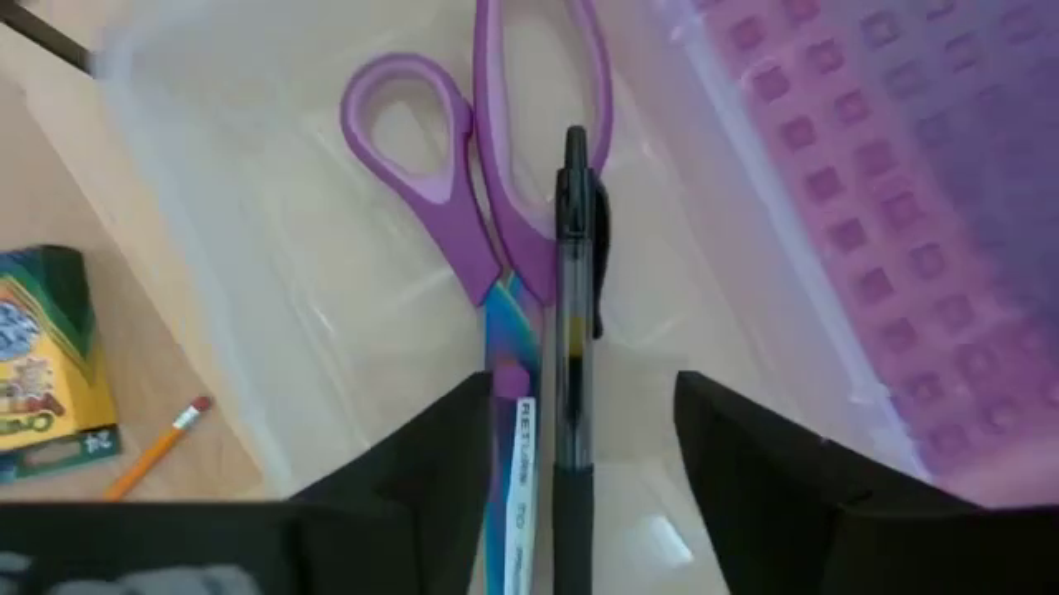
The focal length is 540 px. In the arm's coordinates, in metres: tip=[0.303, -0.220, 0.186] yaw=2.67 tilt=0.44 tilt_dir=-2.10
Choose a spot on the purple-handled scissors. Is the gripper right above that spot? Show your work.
Purple-handled scissors: at (497, 166)
Going straight down, the gripper lands at: (569, 381)
Error right in the picture: about -0.019 m
Error up in the picture: about 0.057 m
Picture right, in the arm's axes = (cos(yaw), sin(yaw)) = (cos(2.67), sin(2.67)) = (-0.891, 0.454)
Picture up, in the arm's axes = (-sin(yaw), cos(yaw)) = (-0.454, -0.891)
Move = error right * picture right + error up * picture up = -0.019 * (-0.891, 0.454) + 0.057 * (-0.454, -0.891) = (-0.009, -0.059) m
New position = tip + move = (0.303, -0.220) + (-0.009, -0.059) = (0.294, -0.279) m
Length of the move = sqrt((-0.009)^2 + (-0.059)^2) = 0.060 m
Lined up (within 0.02 m)? 0.060 >= 0.02, so no
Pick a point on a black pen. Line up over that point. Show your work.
Black pen: at (575, 281)
Going straight down, the gripper lands at: (569, 381)
Error right in the picture: about 0.002 m
Error up in the picture: about 0.026 m
Picture right, in the arm's axes = (cos(yaw), sin(yaw)) = (cos(2.67), sin(2.67)) = (-0.891, 0.454)
Picture up, in the arm's axes = (-sin(yaw), cos(yaw)) = (-0.454, -0.891)
Move = error right * picture right + error up * picture up = 0.002 * (-0.891, 0.454) + 0.026 * (-0.454, -0.891) = (-0.014, -0.022) m
New position = tip + move = (0.303, -0.220) + (-0.014, -0.022) = (0.289, -0.242) m
Length of the move = sqrt((-0.014)^2 + (-0.022)^2) = 0.026 m
Lined up to begin with (within 0.02 m)? 0.026 >= 0.02, so no
